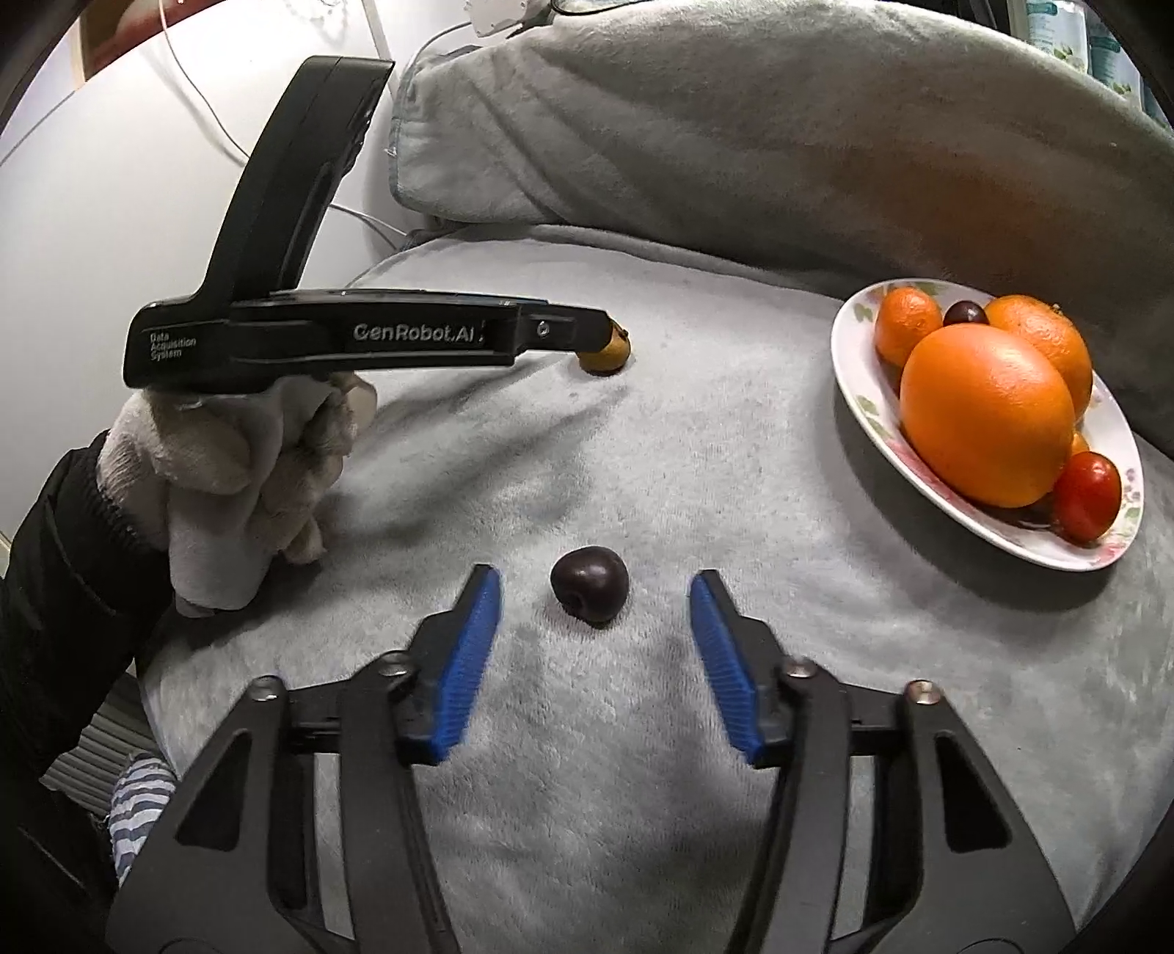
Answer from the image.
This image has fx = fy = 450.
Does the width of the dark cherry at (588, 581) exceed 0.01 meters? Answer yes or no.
yes
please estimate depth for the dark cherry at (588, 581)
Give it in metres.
0.132 meters
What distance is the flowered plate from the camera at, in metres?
0.152 meters
